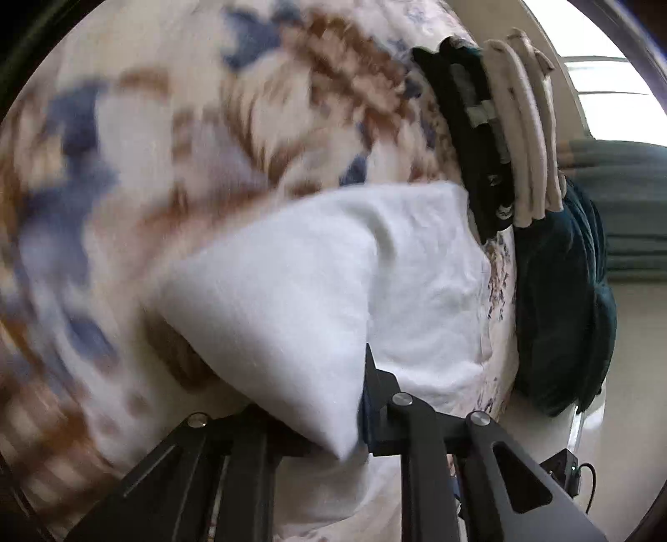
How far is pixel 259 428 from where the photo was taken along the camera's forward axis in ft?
0.21

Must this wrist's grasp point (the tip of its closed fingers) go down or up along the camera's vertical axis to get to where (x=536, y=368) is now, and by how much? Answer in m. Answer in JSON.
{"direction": "down", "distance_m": 0.227}

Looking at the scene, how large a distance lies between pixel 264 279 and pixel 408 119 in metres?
0.21

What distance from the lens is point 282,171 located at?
10.9 centimetres

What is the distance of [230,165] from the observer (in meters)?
0.09

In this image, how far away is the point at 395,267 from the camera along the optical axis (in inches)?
5.80

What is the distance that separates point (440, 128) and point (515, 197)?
0.531ft

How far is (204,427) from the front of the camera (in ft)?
0.20

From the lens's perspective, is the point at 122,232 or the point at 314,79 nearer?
the point at 122,232

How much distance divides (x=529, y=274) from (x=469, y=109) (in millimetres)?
465

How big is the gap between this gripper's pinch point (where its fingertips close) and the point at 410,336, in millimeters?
59

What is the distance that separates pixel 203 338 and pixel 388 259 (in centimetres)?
10.6

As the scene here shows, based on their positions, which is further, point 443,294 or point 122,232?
point 443,294

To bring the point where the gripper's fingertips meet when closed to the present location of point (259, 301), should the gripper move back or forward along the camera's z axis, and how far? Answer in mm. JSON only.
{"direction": "back", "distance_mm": 56}

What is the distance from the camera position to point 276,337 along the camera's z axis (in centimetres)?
7.3

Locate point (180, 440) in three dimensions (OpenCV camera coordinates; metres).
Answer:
(-0.045, 0.046, 0.054)

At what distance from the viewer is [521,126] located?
0.714 ft

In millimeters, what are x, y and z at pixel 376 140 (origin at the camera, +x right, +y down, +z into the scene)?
(30, -101, 159)

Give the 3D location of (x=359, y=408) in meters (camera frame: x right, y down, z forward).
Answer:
(0.009, 0.046, 0.084)

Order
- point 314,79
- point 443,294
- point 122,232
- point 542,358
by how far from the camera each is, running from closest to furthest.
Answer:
point 122,232, point 314,79, point 443,294, point 542,358

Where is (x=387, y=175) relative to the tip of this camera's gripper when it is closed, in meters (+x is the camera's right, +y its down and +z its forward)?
(0.038, -0.111, 0.037)

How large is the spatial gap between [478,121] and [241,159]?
0.32 m

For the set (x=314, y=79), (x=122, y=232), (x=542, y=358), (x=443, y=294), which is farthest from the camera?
(x=542, y=358)

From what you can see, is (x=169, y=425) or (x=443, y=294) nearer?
(x=169, y=425)

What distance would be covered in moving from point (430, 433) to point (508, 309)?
54.4cm

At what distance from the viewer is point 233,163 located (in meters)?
0.09

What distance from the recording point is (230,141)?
91 mm
